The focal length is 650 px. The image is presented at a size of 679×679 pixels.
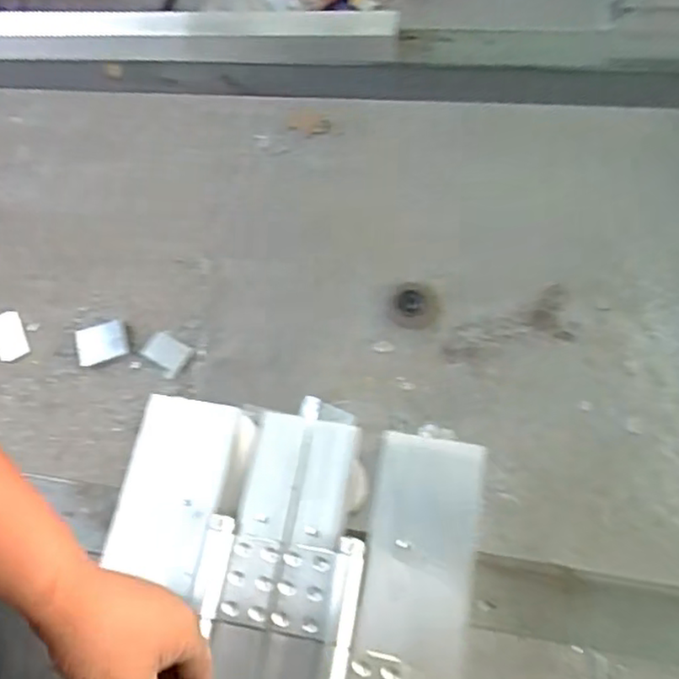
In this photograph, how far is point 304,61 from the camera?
41.14 inches

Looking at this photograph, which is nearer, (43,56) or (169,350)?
(43,56)

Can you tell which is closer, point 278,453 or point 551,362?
point 278,453

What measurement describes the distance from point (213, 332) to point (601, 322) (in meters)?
0.782

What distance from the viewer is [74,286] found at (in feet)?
4.556

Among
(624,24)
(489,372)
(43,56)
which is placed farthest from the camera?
(489,372)

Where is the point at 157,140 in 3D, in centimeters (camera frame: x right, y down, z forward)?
(-42.1, -46.2, 151.4)

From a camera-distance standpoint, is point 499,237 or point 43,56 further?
point 499,237

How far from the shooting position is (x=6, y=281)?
1.410 m

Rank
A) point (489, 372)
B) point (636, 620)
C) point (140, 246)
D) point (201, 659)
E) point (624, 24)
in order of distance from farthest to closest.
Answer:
1. point (140, 246)
2. point (489, 372)
3. point (624, 24)
4. point (636, 620)
5. point (201, 659)

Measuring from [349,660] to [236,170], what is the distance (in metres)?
1.170

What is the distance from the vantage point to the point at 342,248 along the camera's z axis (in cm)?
141.9

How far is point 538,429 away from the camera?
1.206 metres

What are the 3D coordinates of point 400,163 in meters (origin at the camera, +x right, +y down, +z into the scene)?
(0.136, -0.392, 1.451)

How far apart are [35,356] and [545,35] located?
3.658ft

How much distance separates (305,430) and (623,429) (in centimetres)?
75.4

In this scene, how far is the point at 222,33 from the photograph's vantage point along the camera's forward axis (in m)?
1.001

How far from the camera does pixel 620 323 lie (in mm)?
1305

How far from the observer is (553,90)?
1053 millimetres

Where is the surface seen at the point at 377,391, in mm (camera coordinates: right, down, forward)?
(75, 101, 1274)

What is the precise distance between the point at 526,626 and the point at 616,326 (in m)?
0.781

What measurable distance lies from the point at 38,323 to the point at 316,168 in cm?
69.4

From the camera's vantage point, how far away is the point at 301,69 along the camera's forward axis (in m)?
1.063
